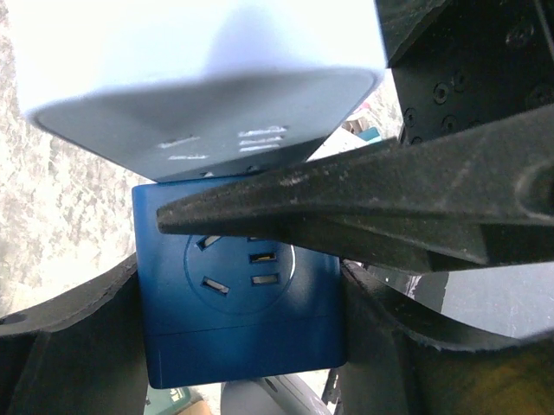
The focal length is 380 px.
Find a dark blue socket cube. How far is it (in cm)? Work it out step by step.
Location: (241, 296)
Edge pixels: (141, 288), (338, 268)
Apparent span = √((338 − 141)² + (288 − 268)²) = 198 px
True span ≈ 5.7 cm
Depth = focal length × true span ÷ apparent span = 380 × 5.7 ÷ 198 = 10.9 cm
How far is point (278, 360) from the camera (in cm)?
10.6
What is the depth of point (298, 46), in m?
0.050
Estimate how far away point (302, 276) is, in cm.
10.8
